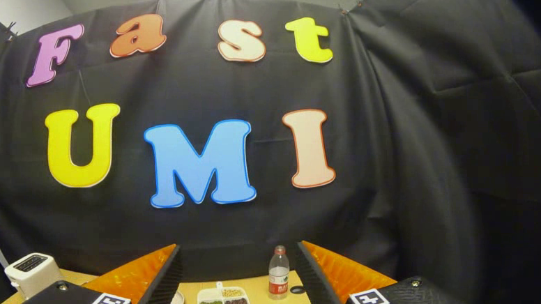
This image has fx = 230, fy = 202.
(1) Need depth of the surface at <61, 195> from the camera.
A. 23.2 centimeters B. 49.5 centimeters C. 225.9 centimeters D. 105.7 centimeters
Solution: B.
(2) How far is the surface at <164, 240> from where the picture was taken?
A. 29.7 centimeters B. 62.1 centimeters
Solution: B.
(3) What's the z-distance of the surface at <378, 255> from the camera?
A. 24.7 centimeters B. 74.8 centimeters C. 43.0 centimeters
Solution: B.
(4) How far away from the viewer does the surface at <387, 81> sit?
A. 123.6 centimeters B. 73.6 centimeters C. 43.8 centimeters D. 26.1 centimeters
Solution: B.
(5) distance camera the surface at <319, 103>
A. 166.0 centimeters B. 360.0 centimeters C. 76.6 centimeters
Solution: C.
